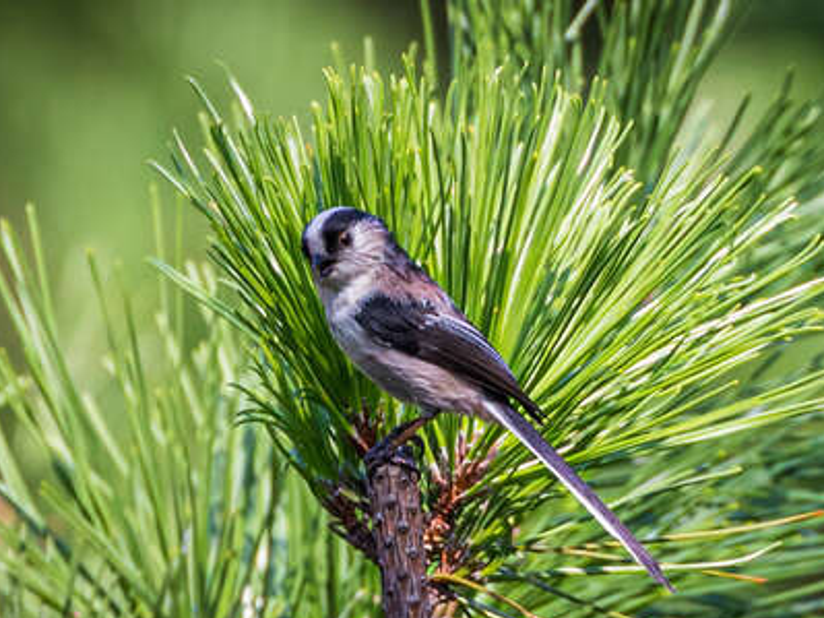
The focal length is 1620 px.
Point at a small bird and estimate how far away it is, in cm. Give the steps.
Pixel: (428, 348)
Edge pixels: (308, 224), (668, 588)
Apparent size = √((668 − 308)² + (588 − 224)²) = 512 px
Physical size ≈ 13.2 cm
Distance = focal length × physical size ÷ apparent size = 1620 × 13.2 ÷ 512 = 41.8 cm
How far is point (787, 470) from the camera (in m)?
0.495
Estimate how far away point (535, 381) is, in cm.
42.9
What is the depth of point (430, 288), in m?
0.424
